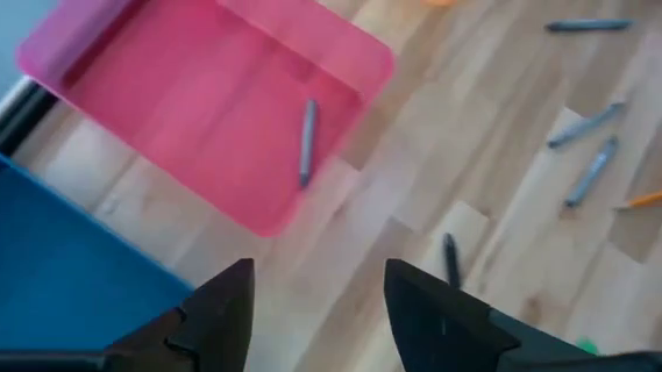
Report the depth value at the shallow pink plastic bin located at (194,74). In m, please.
roughly 0.36 m
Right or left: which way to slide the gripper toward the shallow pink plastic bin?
left
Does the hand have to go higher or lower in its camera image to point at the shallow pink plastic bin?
up
